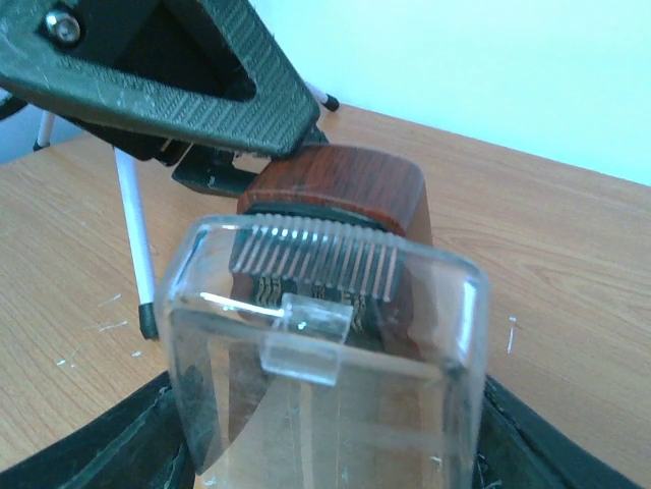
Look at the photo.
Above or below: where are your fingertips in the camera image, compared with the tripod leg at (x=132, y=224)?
below
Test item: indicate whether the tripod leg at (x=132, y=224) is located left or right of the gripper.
left
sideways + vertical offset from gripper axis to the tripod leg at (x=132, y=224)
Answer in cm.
left: 15.0, down: 5.4
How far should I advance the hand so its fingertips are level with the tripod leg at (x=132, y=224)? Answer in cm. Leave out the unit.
20.1
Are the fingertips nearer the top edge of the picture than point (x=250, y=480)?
yes
